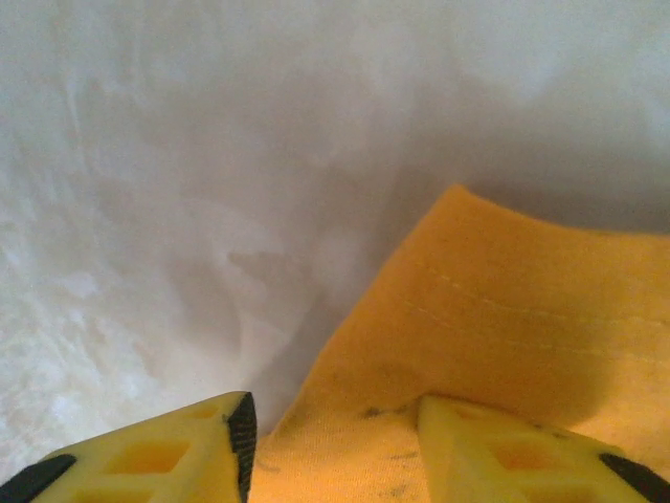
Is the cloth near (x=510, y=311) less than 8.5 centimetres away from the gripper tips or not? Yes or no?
Yes
